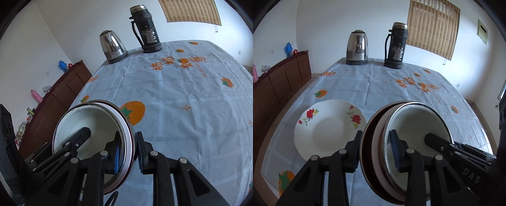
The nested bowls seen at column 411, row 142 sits 5.4 inches from the camera.
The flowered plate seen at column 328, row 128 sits 8.9 inches from the camera.
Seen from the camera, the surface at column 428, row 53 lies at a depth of 61.6 inches.
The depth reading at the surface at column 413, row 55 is 65.1 inches.
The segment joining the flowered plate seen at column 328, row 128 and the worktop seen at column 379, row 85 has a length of 11.2 inches.
